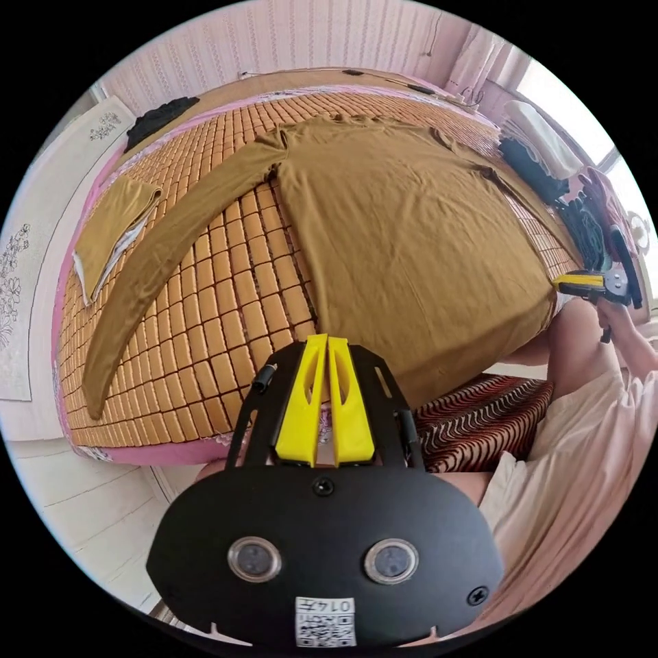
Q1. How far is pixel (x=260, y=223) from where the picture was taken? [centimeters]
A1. Around 24.4 centimeters.

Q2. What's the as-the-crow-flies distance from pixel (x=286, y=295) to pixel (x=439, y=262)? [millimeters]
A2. Around 222 millimeters.

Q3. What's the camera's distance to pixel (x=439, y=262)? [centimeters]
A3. Around 24.6 centimeters.

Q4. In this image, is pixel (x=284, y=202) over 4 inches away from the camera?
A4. Yes.

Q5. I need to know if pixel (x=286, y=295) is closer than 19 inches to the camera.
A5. Yes.

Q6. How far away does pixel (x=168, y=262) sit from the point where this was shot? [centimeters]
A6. Around 21.5 centimeters.

